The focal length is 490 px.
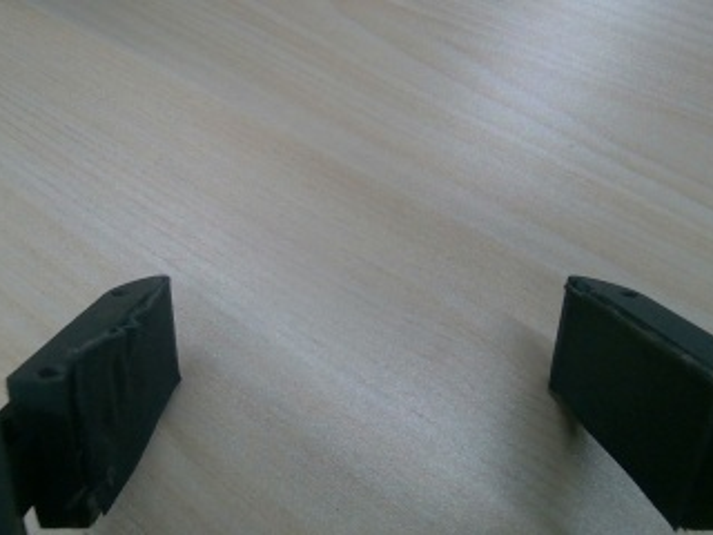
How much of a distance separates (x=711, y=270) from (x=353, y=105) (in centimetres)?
10.2

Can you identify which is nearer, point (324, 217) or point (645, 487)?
point (645, 487)

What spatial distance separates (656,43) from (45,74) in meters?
0.20

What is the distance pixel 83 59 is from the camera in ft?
0.48

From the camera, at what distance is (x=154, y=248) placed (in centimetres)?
11.6

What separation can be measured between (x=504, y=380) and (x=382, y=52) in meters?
0.11

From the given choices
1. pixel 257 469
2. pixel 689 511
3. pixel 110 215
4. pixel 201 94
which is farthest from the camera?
pixel 201 94

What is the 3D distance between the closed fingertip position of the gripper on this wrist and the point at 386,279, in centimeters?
0.8

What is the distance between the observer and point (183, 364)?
4.06 inches

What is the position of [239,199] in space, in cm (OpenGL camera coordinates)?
(-3.1, 1.8, -12.5)

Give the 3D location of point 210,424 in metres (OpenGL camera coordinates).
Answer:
(-0.030, -0.032, -0.098)

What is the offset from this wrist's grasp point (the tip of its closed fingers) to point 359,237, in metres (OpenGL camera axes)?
(0.000, 0.014, -0.009)

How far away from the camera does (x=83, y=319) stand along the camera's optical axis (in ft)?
0.22

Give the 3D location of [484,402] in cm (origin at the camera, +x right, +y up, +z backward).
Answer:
(2.7, -2.8, -10.4)

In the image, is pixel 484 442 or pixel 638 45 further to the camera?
pixel 638 45

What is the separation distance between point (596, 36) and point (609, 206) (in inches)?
2.77

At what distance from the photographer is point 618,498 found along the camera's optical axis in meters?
0.10

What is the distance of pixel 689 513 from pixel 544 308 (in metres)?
0.05

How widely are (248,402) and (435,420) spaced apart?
39 millimetres

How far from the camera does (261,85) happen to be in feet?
0.48

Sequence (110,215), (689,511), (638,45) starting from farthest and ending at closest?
(638,45) → (110,215) → (689,511)

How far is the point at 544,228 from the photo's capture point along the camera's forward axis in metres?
0.13

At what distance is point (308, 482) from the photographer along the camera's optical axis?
9.4cm

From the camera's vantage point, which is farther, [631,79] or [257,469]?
[631,79]

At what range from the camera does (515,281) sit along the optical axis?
119mm

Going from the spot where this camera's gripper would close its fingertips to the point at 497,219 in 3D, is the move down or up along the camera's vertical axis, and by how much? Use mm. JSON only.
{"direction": "up", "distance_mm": 19}

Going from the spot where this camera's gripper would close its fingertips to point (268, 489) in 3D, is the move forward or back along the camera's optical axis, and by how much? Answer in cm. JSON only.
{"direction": "back", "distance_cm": 2.0}
